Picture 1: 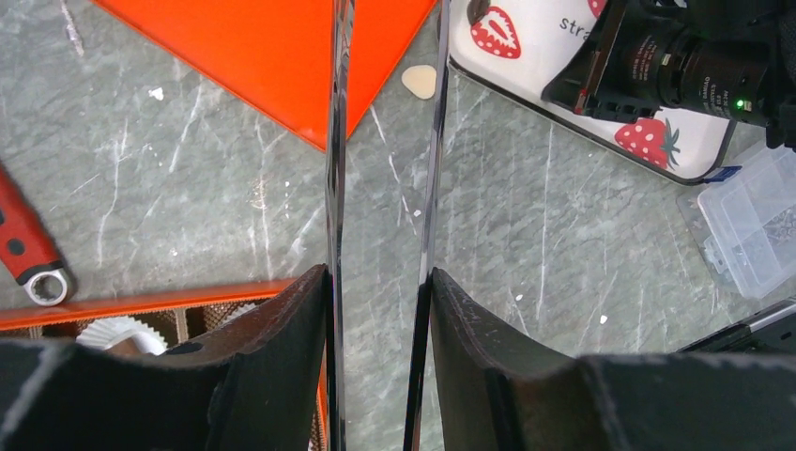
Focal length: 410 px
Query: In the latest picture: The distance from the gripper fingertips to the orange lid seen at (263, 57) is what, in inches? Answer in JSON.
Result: {"estimate_in": 12.0}
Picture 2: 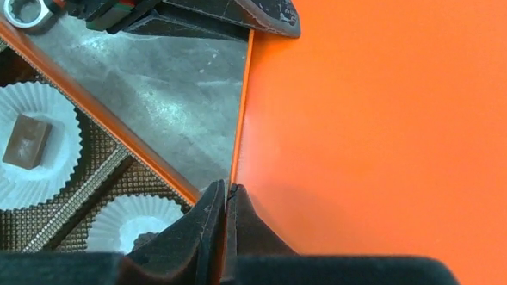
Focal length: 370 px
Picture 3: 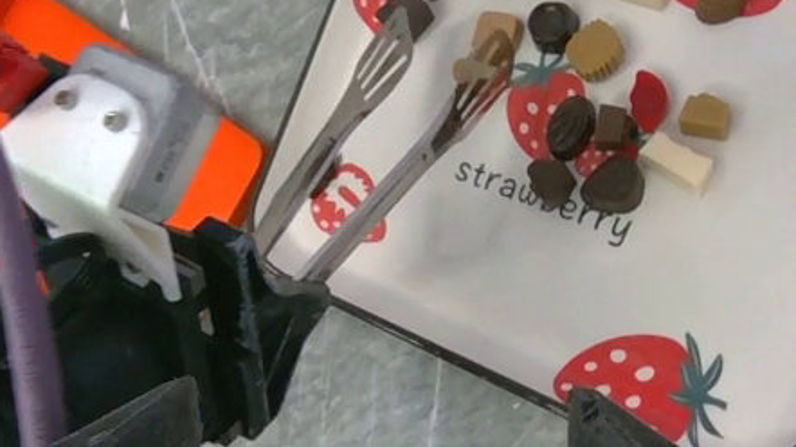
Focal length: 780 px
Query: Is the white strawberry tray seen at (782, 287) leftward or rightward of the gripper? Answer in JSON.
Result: {"estimate": "right"}
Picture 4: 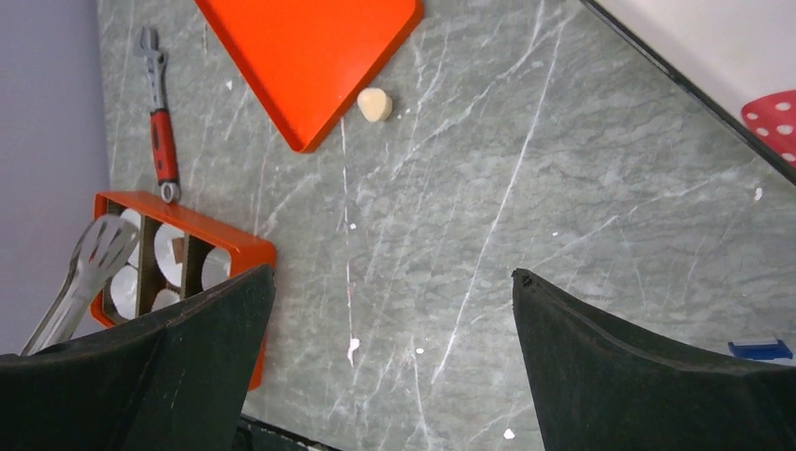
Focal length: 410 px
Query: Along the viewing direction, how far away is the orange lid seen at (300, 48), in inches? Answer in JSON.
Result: {"estimate_in": 17.7}
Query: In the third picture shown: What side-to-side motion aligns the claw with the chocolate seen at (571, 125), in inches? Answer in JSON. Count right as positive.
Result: {"right_in": 3.7}
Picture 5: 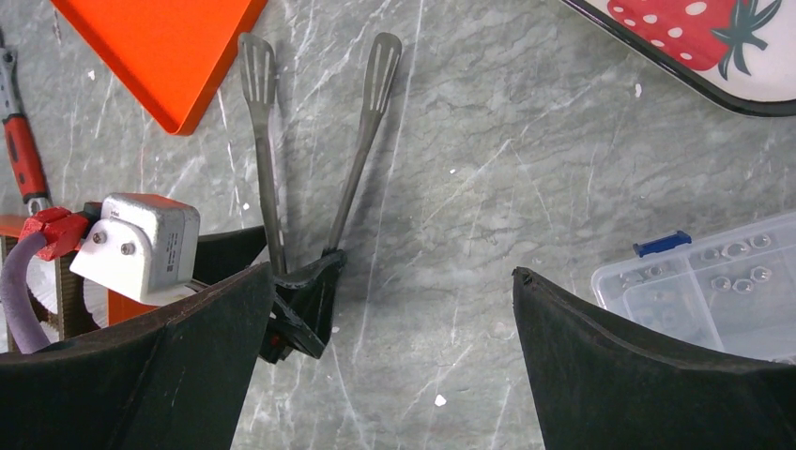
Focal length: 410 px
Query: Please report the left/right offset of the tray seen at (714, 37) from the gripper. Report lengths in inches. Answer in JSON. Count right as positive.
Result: {"right_in": 7.2}
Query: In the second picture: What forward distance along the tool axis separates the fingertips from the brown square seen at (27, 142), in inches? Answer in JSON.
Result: {"estimate_in": 3.5}
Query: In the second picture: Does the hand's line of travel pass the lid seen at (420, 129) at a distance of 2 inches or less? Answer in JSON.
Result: {"estimate": false}
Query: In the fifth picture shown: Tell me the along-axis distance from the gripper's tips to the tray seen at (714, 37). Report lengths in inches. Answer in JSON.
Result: {"estimate_in": 6.0}
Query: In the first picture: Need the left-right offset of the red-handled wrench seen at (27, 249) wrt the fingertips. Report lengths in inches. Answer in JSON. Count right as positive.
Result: {"right_in": -11.8}
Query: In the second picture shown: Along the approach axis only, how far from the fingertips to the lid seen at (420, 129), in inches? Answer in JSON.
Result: {"estimate_in": 1.7}
